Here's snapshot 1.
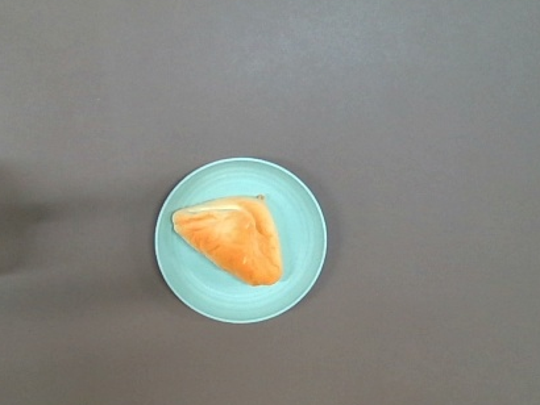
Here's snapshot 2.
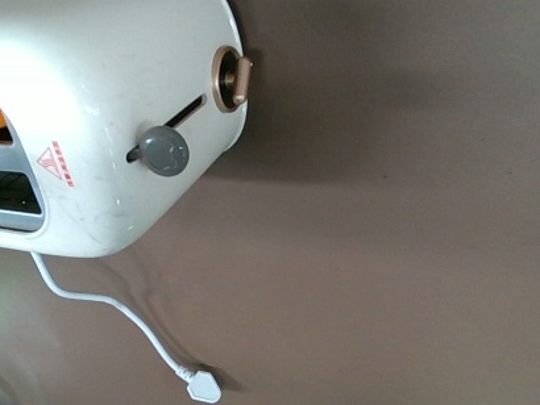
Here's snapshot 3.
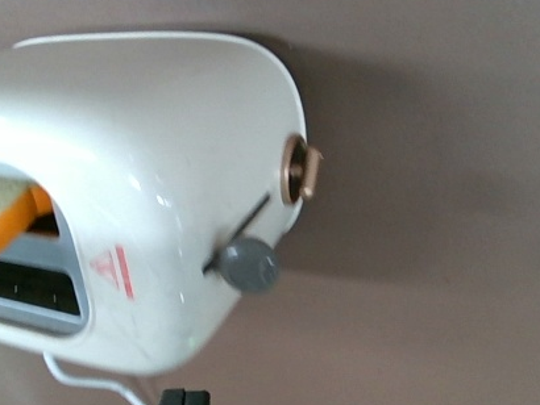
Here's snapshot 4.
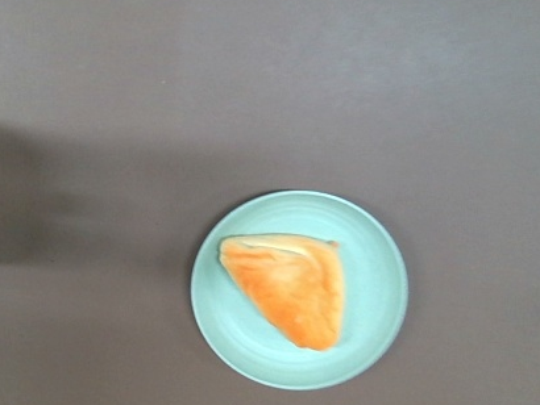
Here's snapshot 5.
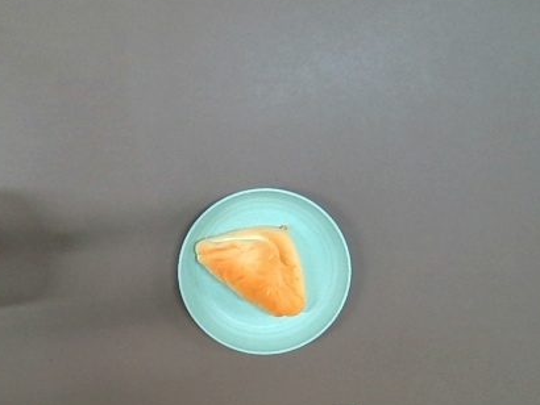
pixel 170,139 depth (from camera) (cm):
58
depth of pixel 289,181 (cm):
60
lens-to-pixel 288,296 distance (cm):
58
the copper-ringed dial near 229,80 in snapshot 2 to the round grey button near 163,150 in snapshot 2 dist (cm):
10
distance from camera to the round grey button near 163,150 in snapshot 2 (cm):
23
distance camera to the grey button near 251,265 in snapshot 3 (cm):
19
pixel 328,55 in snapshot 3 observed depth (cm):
29
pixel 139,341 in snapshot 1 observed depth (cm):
62
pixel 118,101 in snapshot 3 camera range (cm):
19
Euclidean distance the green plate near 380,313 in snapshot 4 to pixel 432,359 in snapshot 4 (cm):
8
